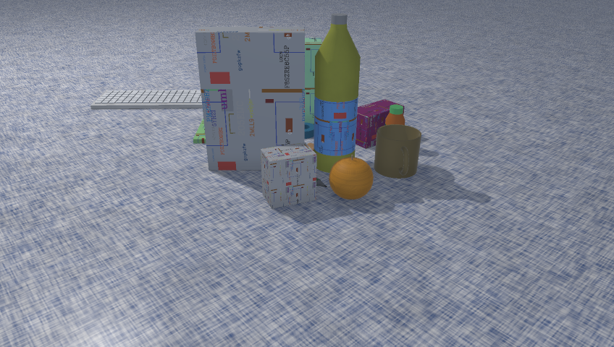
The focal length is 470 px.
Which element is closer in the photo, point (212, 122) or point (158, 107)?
point (212, 122)

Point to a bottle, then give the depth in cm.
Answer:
(336,95), 90.9 cm

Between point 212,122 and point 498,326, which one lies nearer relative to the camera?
point 498,326

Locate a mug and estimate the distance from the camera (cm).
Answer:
[397, 151], 94.1 cm

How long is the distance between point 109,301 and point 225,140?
1.352ft

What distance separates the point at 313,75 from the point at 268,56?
30.2 centimetres

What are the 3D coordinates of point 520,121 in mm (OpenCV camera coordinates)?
(569, -140, 1263)

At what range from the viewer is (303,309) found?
0.634 metres

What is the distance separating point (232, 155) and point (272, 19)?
6.141ft

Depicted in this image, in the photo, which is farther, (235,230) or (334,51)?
(334,51)

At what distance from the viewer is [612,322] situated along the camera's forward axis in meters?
0.615

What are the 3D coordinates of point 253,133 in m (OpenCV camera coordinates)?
(-0.109, -0.081, 0.957)

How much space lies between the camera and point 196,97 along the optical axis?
1370 mm

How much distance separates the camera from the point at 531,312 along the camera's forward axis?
2.068ft

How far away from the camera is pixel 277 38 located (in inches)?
34.35

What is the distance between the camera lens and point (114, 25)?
2.450 metres

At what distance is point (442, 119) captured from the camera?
126.9 centimetres

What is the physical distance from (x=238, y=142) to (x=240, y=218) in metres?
0.199

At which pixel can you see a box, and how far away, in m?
(288, 174), 0.840 m

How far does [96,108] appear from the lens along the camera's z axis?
1321 millimetres
